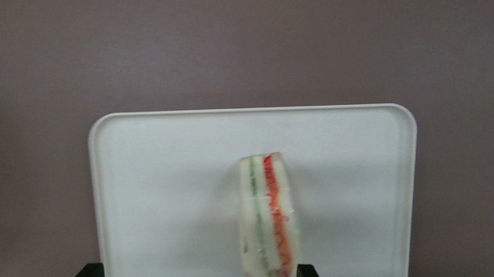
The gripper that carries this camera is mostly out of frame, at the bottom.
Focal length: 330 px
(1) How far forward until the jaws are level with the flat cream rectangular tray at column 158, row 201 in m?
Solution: 0.227 metres
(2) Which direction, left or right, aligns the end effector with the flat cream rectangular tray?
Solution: Left
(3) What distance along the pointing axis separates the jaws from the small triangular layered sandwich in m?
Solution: 0.183 metres
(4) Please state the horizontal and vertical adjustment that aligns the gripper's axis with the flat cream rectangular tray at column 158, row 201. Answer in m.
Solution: Left 0.070 metres, down 0.030 metres
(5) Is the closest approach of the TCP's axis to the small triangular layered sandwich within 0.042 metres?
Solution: Nope
